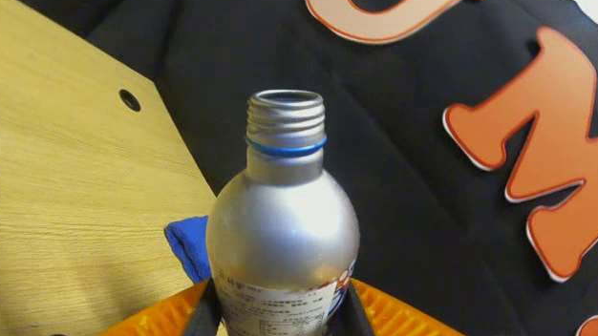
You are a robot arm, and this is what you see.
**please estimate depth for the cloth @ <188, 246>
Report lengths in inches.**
Around 11.1 in.

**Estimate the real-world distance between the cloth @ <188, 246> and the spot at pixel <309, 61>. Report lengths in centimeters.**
That's roughly 35.0 cm.

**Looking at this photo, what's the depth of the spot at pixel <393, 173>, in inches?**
About 15.5 in.

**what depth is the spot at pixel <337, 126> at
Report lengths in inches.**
Looks like 16.9 in.

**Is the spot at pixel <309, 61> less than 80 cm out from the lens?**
yes

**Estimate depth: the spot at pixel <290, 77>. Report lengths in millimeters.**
Roughly 459 mm from the viewpoint.

